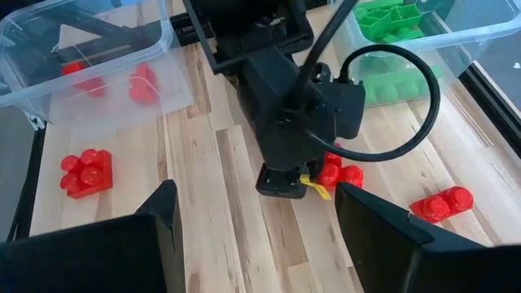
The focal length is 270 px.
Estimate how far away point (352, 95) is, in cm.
26.1
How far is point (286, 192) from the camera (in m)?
0.271
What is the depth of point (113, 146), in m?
0.457
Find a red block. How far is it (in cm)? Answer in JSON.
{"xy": [87, 178], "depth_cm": 39.6}
